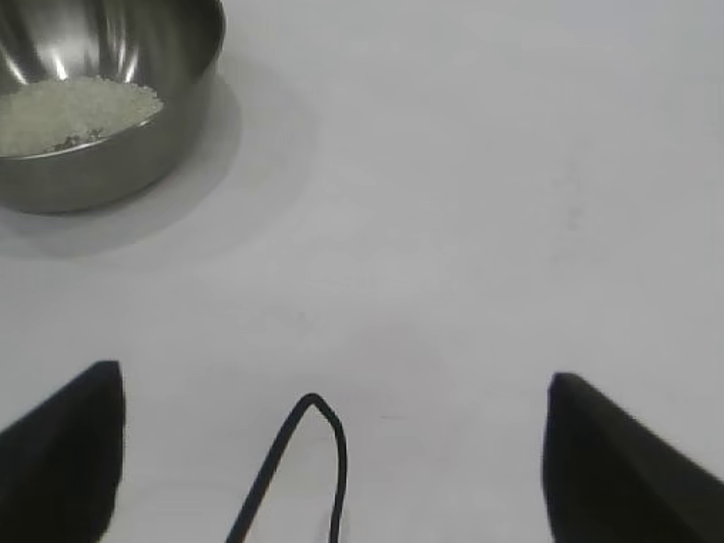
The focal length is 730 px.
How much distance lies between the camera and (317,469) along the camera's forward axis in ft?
0.912

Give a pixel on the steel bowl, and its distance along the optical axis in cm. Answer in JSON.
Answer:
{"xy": [56, 64], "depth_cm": 39.3}

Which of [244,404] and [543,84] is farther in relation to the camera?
[543,84]

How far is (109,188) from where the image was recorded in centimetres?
32.3

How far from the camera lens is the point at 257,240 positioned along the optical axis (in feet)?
1.122

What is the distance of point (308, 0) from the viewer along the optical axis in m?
0.466

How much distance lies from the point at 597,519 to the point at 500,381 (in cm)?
20.0

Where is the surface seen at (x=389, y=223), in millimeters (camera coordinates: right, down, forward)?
(13, -24, 353)

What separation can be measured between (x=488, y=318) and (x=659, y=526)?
23.4 cm

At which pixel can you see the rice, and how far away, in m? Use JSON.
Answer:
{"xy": [70, 116], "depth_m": 0.382}

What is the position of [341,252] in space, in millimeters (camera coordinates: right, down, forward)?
(-10, -9, 340)

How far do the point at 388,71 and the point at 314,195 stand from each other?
0.110 meters

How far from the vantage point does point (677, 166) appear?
0.386 m

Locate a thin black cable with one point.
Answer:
(341,478)

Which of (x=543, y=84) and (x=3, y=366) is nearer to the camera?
(x=3, y=366)

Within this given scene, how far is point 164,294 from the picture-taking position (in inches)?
12.65

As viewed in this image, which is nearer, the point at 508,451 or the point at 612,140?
the point at 508,451

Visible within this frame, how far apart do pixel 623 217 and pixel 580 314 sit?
66 mm

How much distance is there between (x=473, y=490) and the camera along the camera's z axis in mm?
276

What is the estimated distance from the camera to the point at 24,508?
8.4 centimetres
